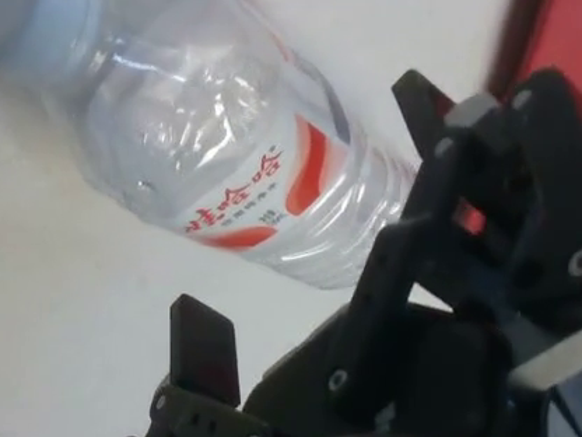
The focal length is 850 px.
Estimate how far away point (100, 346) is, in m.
0.431
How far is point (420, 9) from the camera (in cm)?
32.0
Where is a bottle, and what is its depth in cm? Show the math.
Location: (209, 151)
Edge pixels: (98, 188), (267, 21)
Span in pixels = sqrt((267 - 98)^2 + (188 - 21)^2) = 238 px
Actual span: about 6.5 cm
Distance = focal length * actual span / span in pixels = 850 * 6.5 / 238 = 23.2 cm
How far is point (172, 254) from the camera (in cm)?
38.5
